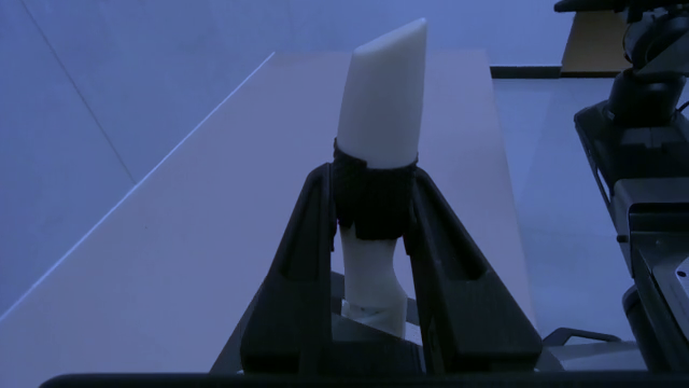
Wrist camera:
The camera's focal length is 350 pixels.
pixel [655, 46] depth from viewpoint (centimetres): 47.1
